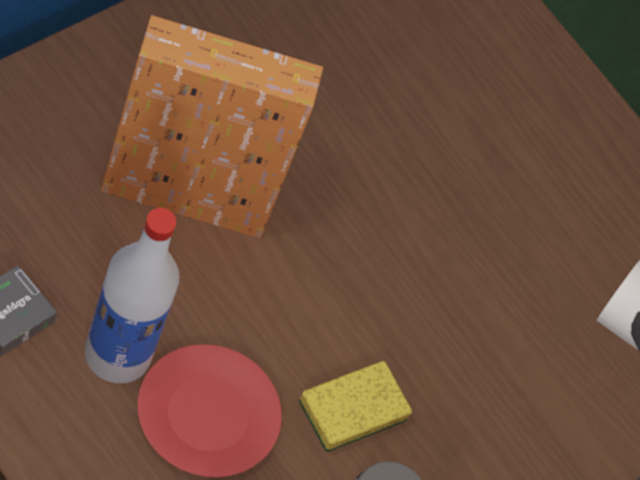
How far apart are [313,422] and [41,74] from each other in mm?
539

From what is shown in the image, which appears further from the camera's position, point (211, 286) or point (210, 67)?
point (211, 286)

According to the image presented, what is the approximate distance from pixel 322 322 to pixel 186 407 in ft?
0.661

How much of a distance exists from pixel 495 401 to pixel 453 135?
359 millimetres

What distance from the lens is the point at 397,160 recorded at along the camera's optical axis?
9.929 feet

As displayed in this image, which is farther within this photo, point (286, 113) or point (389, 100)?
point (389, 100)

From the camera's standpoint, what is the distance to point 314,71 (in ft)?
8.886

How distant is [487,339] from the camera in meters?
2.931

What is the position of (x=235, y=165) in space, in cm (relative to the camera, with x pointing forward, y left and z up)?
(281.1, 9.5, 8.3)

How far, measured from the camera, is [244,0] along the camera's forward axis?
3093 millimetres

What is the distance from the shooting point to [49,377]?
9.132ft

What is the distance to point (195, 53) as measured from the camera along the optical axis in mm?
2686

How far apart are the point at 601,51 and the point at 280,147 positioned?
151.6cm

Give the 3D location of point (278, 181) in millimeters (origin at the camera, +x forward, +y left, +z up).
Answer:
(2821, 47, 66)

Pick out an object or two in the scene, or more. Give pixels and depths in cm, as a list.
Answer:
- sponge (355,406): 282.2 cm
- plate (209,410): 280.2 cm

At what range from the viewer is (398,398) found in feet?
9.313

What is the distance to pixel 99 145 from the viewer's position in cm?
294.5

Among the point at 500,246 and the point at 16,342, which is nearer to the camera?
the point at 16,342
